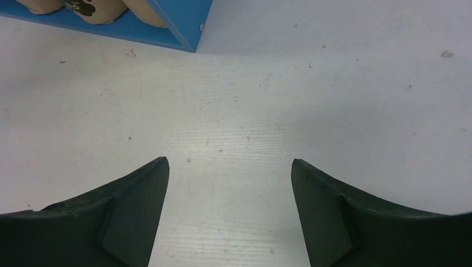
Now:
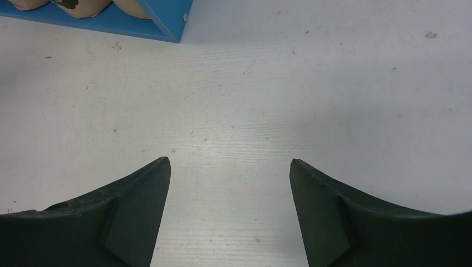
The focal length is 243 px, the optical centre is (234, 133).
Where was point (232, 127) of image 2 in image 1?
[248, 139]
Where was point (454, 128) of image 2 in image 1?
[468, 148]
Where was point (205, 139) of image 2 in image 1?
[221, 150]
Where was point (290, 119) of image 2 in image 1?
[306, 133]
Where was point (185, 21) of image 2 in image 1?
[201, 31]
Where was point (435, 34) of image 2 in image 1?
[451, 54]
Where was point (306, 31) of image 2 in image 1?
[323, 46]
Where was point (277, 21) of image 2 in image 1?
[294, 34]
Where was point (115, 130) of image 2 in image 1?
[130, 138]
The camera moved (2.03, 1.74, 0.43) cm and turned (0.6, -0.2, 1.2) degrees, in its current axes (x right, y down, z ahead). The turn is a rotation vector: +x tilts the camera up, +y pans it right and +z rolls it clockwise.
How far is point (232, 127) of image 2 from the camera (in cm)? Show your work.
In image 1: (248, 139)
Lens distortion: small
Without the rotation = (248, 139) rotated by (-0.6, 0.2, -1.2) degrees = (249, 141)
Disparity in x = 249 - 232 = 17 px
Pixels from centre = 249 - 234 = 15 px
Depth = (focal length * move right - pixels from centre * move ahead) / disparity = (243 * 2.03 - 15 * 0.43) / 17 = (493.29 - 6.45) / 17 = 486.84 / 17 = 28.6 cm
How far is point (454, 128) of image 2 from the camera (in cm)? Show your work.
In image 1: (468, 148)
Lens distortion: small
Without the rotation = (468, 148) rotated by (-0.6, 0.2, -1.2) degrees = (470, 146)
Disparity in y = 146 - 128 = 18 px
Pixels from centre = 146 - 133 = 13 px
Depth = (focal length * move down - pixels from centre * move ahead) / disparity = (243 * 1.74 - 13 * 0.43) / 18 = (422.82 - 5.59) / 18 = 417.23 / 18 = 23.2 cm
